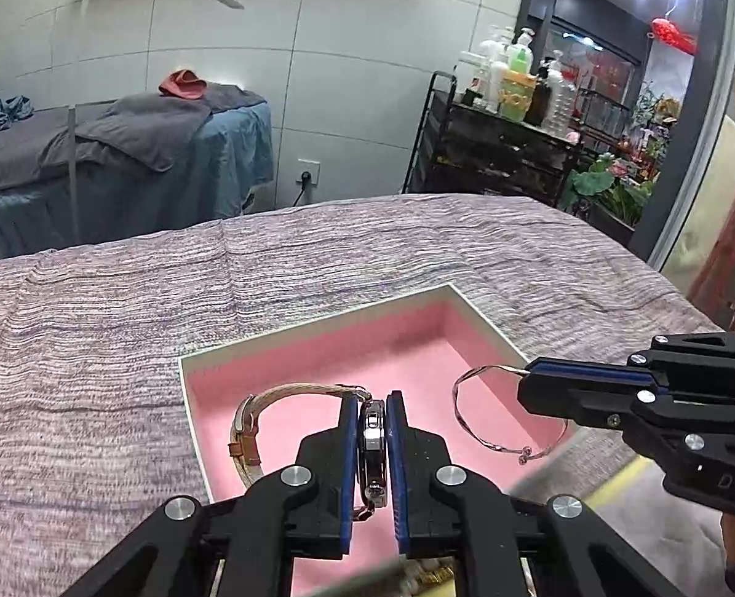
- Which of these two is further from the camera: the open box near (307, 347), pixel (569, 8)? (Use can't see it if it's out of view.)
- pixel (569, 8)
- Is there a wristwatch in this image? Answer yes or no.
- yes
- Camera-to-pixel (636, 86) range?
- ~3428 mm
